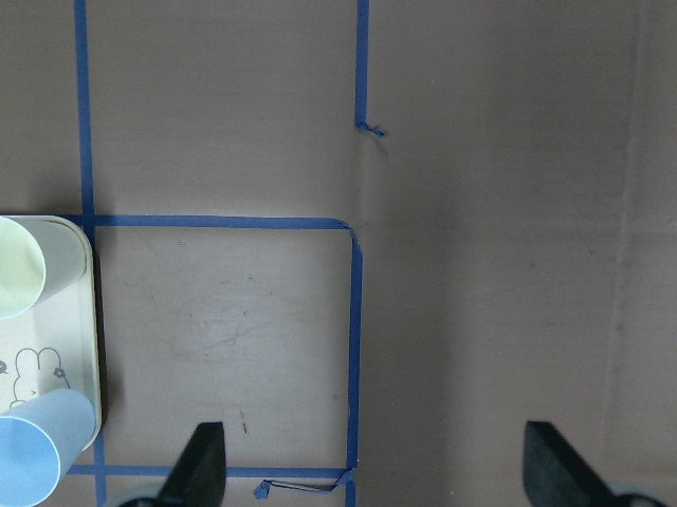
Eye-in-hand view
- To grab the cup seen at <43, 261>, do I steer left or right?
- Left
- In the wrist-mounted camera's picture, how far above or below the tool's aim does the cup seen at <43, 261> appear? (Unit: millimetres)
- Up 31mm
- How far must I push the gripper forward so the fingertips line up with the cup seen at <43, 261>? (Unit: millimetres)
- 201mm
